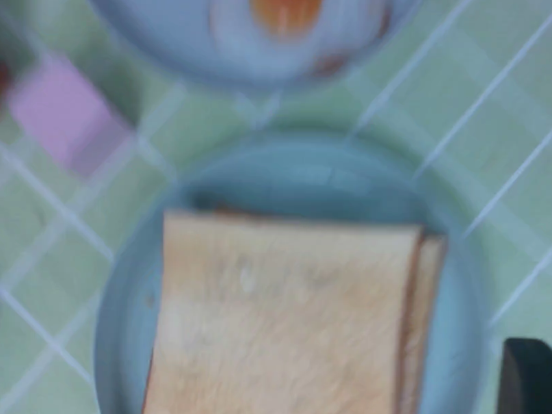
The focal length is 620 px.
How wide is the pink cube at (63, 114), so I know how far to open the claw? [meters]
0.033 meters

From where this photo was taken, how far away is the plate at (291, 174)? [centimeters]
30.0 centimeters

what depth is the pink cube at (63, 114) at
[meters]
0.268 meters

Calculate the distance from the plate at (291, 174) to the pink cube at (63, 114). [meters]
0.102 meters

